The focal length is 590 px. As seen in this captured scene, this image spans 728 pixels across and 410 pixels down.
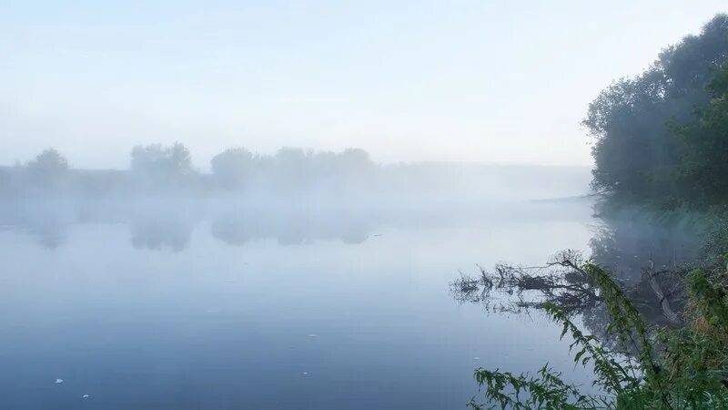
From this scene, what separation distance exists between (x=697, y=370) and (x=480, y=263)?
74.9 ft

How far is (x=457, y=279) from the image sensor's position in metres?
21.1

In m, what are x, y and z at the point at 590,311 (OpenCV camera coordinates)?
(6.26, 2.94, 16.20)

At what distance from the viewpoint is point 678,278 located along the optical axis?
17.0 m

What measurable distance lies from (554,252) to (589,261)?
89.1 feet

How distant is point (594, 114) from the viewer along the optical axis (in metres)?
47.7

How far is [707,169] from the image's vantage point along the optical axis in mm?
20312

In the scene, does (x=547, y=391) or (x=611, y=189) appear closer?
(x=547, y=391)

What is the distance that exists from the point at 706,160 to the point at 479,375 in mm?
18911

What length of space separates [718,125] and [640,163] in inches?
973

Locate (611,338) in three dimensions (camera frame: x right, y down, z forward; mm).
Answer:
(5623, 3034, 13320)

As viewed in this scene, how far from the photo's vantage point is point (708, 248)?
18312 millimetres

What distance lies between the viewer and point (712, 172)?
66.5 feet

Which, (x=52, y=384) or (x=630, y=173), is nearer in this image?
(x=52, y=384)

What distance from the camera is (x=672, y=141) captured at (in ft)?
117

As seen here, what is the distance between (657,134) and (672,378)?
133ft

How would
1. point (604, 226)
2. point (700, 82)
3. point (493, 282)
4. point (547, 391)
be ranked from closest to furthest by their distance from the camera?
1. point (547, 391)
2. point (493, 282)
3. point (700, 82)
4. point (604, 226)

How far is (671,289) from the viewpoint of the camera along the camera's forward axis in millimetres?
16219

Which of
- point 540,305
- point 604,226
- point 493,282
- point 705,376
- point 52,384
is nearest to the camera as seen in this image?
point 705,376

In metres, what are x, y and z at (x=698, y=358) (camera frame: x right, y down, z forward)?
(2.22, 1.02, 3.88)

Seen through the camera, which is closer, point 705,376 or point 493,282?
point 705,376

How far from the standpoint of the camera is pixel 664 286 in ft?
54.4

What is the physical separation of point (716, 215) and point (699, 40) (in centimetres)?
2289
